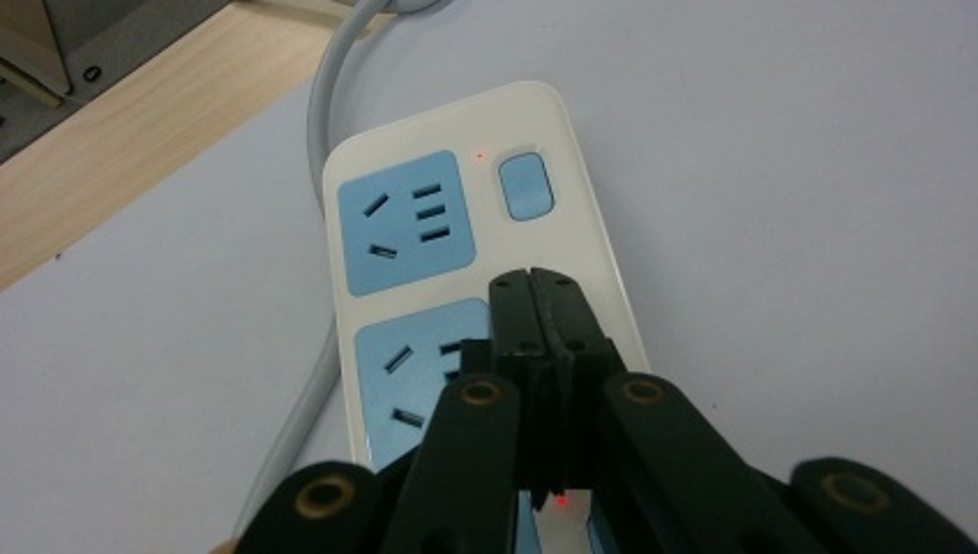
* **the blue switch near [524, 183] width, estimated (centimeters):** 1.2
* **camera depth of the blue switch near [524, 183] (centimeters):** 12.8
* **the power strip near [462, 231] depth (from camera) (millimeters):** 127
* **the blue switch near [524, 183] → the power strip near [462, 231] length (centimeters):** 2.0
